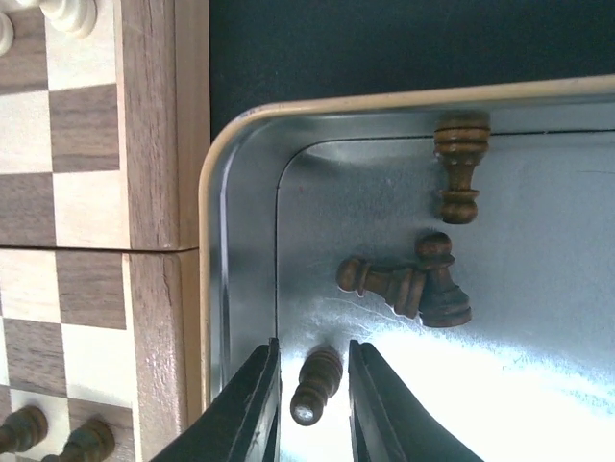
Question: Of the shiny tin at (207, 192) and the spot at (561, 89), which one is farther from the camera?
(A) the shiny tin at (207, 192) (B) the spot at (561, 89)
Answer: (A) the shiny tin at (207, 192)

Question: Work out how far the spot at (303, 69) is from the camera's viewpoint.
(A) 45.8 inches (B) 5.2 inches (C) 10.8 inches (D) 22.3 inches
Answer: (B) 5.2 inches

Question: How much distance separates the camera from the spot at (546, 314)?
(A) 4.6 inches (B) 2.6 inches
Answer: (A) 4.6 inches

